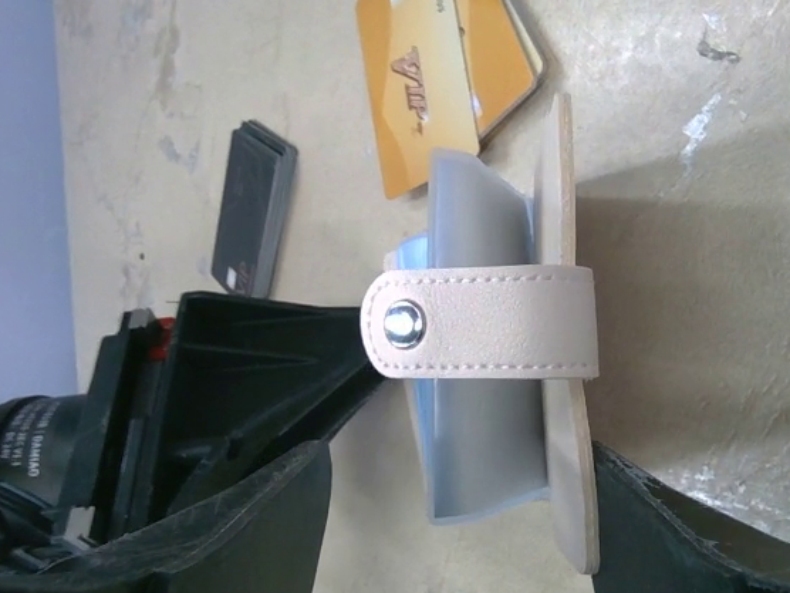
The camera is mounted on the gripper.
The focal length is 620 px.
Question: Judging by depth from the camera, is the orange-yellow card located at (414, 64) farther or closer than the card holder located at (478, 305)?
Answer: farther

Question: Is the orange-yellow card further than 0.02 m from the axis the gripper points along?
Answer: yes

Question: is the card holder located at (478, 305) down or up from the orange-yellow card in the photo? one word answer
Answer: down

